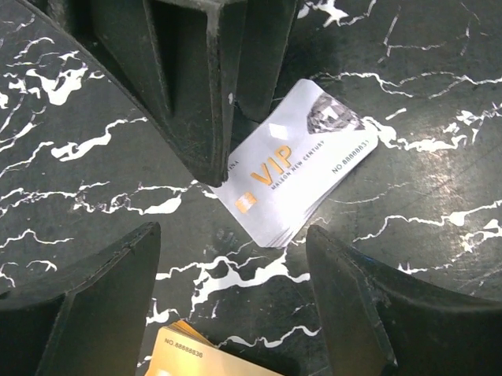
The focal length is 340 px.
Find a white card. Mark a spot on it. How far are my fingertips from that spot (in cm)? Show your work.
Where the fingertips would meet: at (231, 232), depth ≈ 14.9 cm
White card: at (299, 153), depth ≈ 19.2 cm
Forward = object depth − fingertip depth = 19.2 − 14.9 = 4.3 cm
Right of the fingertips ≈ 3.8 cm
Down from the fingertips ≈ -3.9 cm
Straight-line distance = √(forward² + right² + down²) = √(4.3² + 3.8² + (-3.9)²) = 6.9 cm
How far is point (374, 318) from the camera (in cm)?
7.6
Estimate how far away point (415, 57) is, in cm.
18.8
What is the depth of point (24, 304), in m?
0.062
